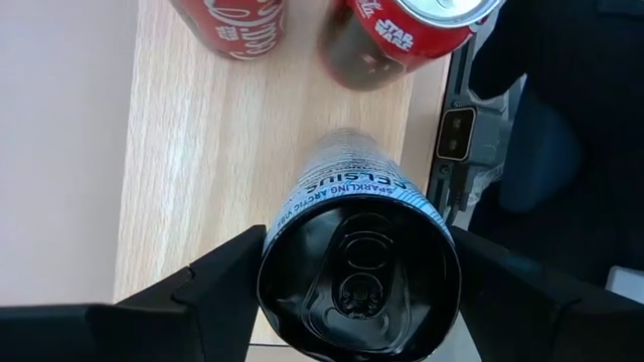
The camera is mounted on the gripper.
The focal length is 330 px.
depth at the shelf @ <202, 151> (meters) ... 0.233
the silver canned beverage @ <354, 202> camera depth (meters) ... 0.081
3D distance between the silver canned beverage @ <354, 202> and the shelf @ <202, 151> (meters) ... 0.181
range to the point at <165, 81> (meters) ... 0.224
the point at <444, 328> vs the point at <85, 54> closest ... point at <444, 328>
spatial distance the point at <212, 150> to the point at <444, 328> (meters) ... 0.197
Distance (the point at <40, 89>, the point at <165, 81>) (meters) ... 0.116
